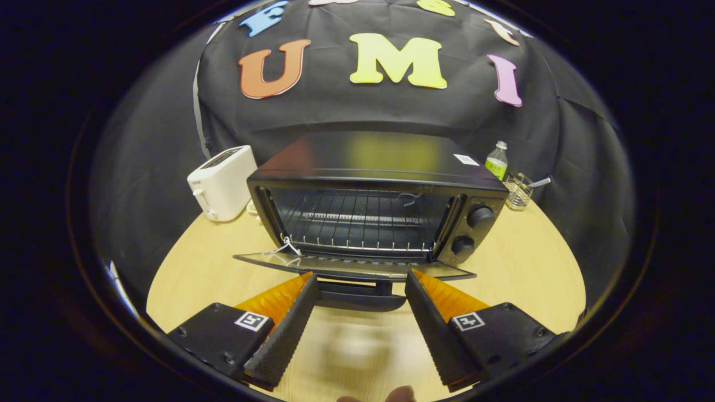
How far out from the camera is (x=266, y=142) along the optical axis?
626 mm

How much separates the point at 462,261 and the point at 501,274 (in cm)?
11.4

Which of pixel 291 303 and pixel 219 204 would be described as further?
pixel 219 204

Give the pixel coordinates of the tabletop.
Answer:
(195, 270)

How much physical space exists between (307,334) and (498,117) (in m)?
0.965

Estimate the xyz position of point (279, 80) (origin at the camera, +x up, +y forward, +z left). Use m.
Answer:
(0.508, 0.478, 0.294)

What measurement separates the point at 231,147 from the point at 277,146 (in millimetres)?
243

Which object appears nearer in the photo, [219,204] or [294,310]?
[294,310]

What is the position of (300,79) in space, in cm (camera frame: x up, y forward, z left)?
(49.6, 48.5, 20.9)

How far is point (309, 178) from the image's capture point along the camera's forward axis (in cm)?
19.5

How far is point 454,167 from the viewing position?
0.210 metres

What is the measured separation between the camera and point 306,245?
0.960ft

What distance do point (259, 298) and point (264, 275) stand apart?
9.09 inches

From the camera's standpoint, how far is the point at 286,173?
0.678 feet

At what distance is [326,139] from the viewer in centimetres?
31.8

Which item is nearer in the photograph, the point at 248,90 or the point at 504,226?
the point at 504,226

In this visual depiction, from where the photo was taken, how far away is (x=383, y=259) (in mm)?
275

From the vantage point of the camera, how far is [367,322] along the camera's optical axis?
20.2cm
